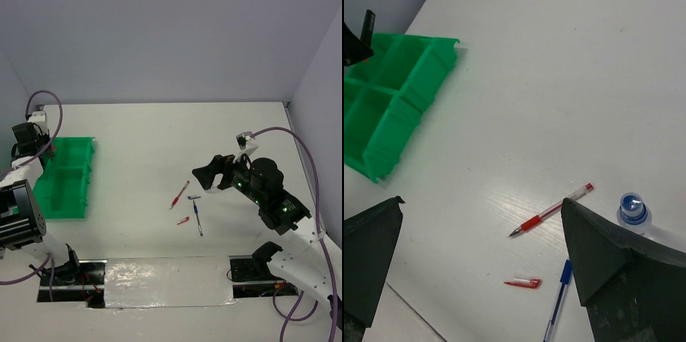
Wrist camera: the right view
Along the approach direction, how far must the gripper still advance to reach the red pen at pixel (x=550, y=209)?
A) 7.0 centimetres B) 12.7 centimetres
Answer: B) 12.7 centimetres
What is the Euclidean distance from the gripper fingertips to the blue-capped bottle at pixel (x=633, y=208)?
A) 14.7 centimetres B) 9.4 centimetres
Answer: A) 14.7 centimetres
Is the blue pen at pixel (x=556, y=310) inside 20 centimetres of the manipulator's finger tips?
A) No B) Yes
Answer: A) No
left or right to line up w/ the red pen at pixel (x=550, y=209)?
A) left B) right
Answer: B) right
